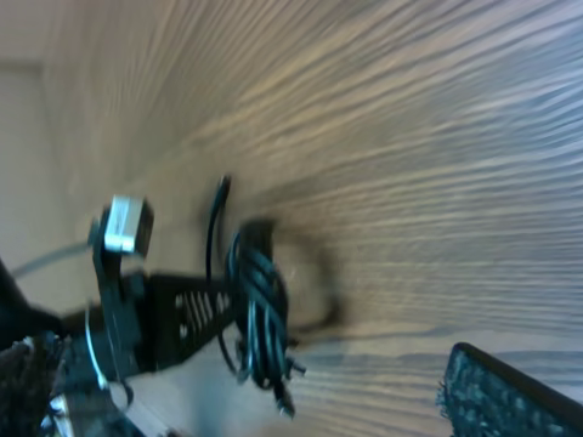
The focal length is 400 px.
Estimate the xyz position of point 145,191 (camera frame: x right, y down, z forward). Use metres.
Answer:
(-0.181, -0.034, 0.472)

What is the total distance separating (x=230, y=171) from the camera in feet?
1.045

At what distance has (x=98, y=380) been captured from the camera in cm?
25.2

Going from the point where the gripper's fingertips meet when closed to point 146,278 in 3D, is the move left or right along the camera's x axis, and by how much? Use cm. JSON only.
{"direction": "left", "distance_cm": 8.9}

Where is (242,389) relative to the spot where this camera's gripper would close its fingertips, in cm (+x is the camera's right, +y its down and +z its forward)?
(-3.8, 12.5, 27.2)

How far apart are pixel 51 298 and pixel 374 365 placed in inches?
34.43

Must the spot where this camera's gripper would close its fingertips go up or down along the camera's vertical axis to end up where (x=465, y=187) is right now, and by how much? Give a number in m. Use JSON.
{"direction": "up", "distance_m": 0.048}

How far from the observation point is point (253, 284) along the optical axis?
0.233 metres

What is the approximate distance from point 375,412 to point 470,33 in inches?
8.14

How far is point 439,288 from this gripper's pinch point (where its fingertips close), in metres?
0.128

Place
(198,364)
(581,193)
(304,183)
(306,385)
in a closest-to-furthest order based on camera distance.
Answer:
1. (581,193)
2. (304,183)
3. (306,385)
4. (198,364)

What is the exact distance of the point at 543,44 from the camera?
0.486 feet

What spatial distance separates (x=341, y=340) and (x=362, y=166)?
111 mm

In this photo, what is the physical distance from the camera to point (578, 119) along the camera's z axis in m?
0.144

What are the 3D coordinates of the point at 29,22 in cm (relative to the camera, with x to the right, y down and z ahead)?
(-50.4, -37.9, 70.8)

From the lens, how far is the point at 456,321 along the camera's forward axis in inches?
7.56

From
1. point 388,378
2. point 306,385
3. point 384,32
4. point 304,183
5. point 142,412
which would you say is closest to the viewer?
point 384,32

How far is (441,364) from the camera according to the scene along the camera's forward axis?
0.202 m

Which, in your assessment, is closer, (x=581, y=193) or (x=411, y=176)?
(x=581, y=193)

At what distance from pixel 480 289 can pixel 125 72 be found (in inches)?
17.82

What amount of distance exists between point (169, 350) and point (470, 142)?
8.40 inches

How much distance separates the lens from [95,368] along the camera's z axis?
0.248 metres

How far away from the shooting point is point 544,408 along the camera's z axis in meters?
0.068

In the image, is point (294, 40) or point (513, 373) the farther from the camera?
point (294, 40)

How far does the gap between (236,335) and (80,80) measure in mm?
528

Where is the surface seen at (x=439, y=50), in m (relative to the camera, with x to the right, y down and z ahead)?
(0.064, -0.073, 0.176)

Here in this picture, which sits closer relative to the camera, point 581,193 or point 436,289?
point 581,193
